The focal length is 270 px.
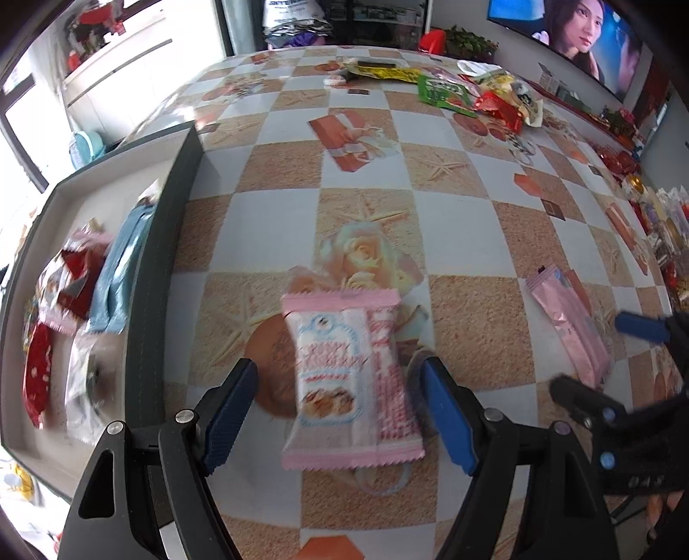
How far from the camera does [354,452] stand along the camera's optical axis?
9.1cm

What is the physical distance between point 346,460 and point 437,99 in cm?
35.3

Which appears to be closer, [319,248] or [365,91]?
[319,248]

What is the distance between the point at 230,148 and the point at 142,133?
0.635 feet

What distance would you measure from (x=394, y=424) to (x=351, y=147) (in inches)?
7.69

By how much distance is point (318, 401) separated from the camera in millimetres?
97

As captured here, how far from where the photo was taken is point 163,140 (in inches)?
6.84

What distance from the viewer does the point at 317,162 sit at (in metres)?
0.182

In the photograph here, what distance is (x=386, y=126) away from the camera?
8.17 inches

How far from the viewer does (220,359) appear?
0.399ft

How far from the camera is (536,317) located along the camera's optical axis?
0.419 ft

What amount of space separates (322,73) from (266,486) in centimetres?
45.0

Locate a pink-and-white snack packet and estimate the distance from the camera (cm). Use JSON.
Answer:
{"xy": [349, 379], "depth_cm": 10.0}

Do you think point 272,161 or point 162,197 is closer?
point 162,197

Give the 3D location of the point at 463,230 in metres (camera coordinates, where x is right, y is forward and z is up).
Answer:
(0.081, 0.154, 0.041)

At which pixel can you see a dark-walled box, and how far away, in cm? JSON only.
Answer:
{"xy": [172, 241], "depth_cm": 14.5}

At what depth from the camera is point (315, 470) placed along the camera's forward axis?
0.099 metres

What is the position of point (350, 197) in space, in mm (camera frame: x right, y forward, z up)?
(8, 165, 63)
